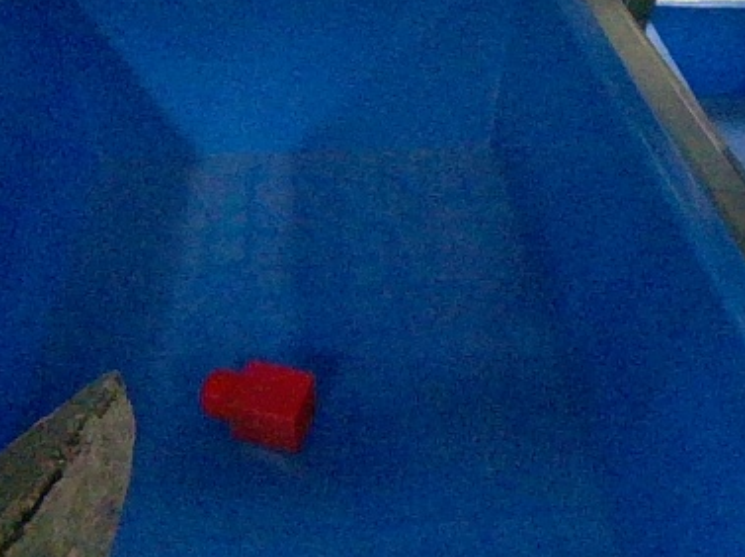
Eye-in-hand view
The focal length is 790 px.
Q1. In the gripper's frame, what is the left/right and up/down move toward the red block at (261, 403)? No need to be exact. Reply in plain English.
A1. Move 8 centimetres left and 22 centimetres down.

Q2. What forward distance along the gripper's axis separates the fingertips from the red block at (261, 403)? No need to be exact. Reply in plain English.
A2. I'd say 23 centimetres.

